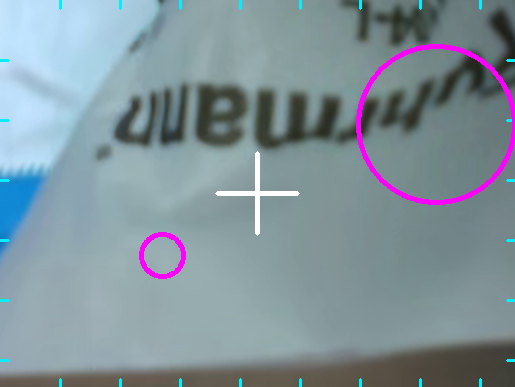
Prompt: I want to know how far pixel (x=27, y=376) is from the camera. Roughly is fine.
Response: about 29 centimetres

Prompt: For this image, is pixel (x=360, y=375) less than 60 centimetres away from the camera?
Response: yep

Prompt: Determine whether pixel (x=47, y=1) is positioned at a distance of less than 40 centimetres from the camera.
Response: yep

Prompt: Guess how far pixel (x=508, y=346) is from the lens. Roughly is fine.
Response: about 28 centimetres

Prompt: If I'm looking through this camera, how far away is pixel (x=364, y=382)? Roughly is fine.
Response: about 28 centimetres

